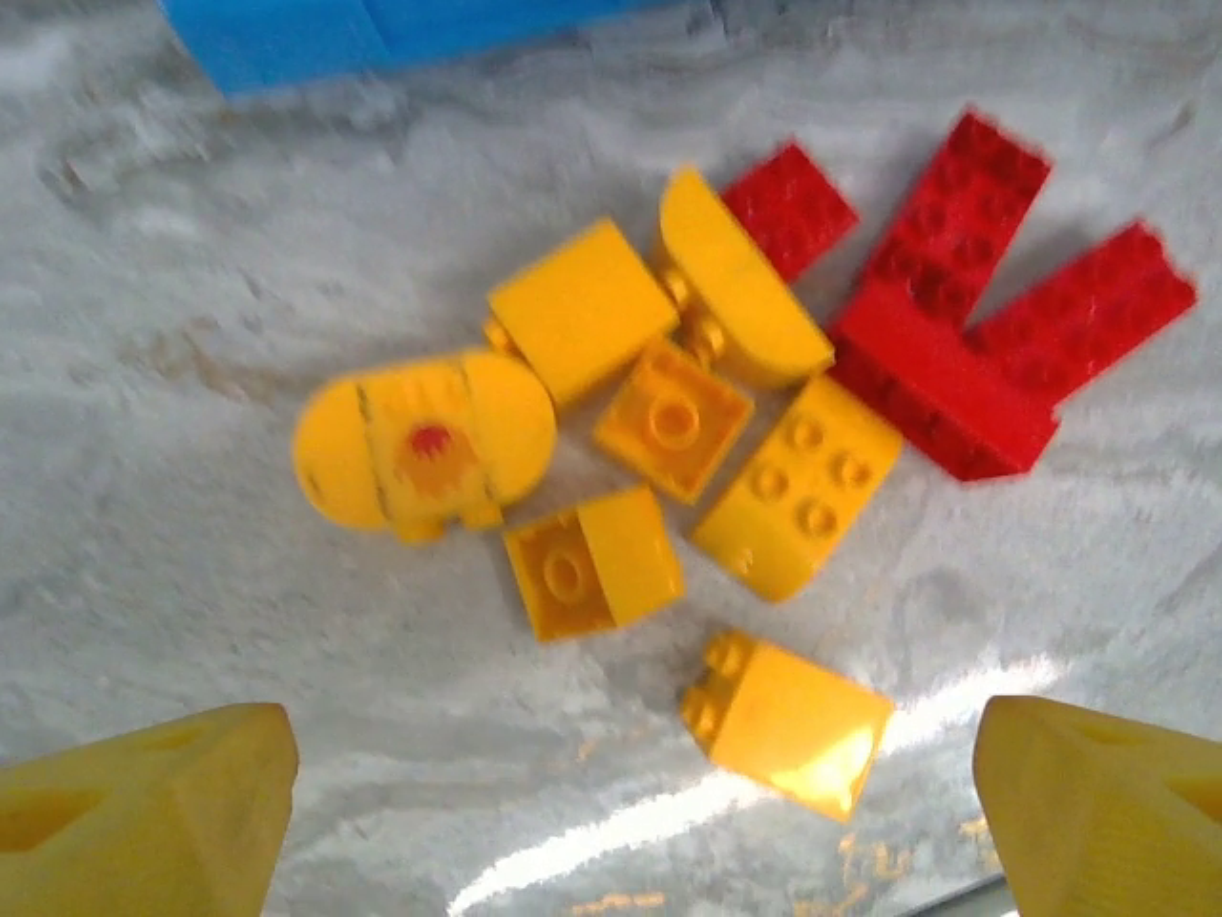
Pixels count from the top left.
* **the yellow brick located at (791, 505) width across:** 31 mm
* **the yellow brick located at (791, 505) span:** 59 mm
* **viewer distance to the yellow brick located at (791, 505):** 200 mm
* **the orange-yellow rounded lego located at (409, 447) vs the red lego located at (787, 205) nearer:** the orange-yellow rounded lego
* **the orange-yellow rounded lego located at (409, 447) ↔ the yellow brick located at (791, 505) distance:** 100 mm
